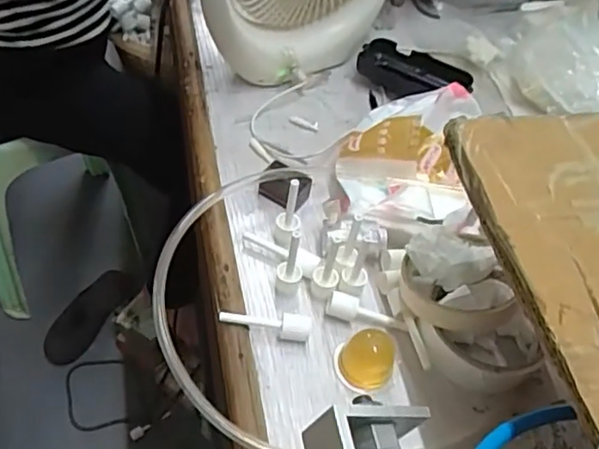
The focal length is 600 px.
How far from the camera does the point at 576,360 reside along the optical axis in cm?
27.7

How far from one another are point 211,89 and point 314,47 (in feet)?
0.374

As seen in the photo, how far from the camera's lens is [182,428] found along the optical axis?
3.507ft

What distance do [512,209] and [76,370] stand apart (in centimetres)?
100.6

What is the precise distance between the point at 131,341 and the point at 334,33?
2.438ft

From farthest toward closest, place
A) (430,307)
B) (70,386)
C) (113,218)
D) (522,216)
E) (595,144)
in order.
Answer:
(113,218) > (70,386) > (430,307) > (595,144) > (522,216)

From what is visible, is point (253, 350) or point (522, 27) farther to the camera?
point (522, 27)

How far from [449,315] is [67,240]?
4.285 feet

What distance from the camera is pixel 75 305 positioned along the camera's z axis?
1.170 meters

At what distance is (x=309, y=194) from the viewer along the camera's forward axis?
52.2 centimetres

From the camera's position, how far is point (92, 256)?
1519mm

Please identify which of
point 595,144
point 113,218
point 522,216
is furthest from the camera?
point 113,218

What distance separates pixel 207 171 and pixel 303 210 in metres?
0.089

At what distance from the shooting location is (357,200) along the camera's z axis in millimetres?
488

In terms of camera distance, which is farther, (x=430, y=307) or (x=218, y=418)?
(x=430, y=307)

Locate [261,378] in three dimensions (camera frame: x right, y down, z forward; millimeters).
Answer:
(-27, 107, 410)

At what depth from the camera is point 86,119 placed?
3.285 feet

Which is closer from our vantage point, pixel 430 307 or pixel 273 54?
pixel 430 307

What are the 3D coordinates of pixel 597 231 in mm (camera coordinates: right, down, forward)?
(154, 5, 331)

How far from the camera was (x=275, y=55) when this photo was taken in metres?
0.589

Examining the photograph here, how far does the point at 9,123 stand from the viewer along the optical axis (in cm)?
94.0

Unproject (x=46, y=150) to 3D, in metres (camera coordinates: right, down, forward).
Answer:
(-0.408, -0.117, 0.938)

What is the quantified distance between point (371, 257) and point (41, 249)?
125.4 cm
